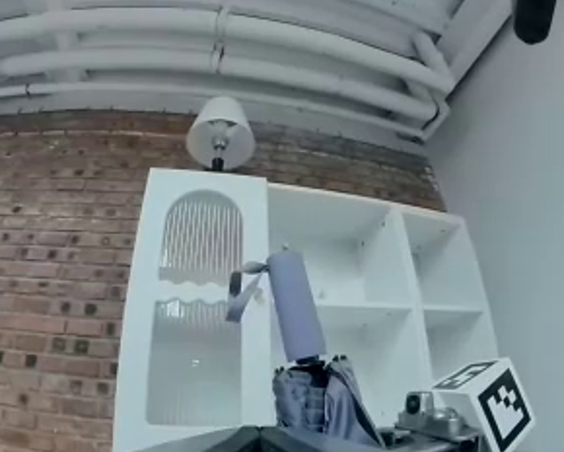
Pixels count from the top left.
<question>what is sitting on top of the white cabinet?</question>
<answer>a lamp with a white shade</answer>
<question>I'd like to know the distance between the point at (232, 211) and the umbrella seen at (308, 378). (Unit: metres) Digits only.</question>
<answer>0.537</answer>
<question>From where this photo was taken, how far away is the umbrella seen at (308, 378) (metres)? Digits only.</question>
<answer>0.195</answer>
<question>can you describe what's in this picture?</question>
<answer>a folded greyish-purple umbrella is held up in front of a white cabinet with a lamp on top, against a brick wall with white pipes above.</answer>
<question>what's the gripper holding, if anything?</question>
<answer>a folded umbrella</answer>
<question>What's the distance to the point at (2, 408) from the camera position (metres)? Digits only.</question>
<answer>0.528</answer>
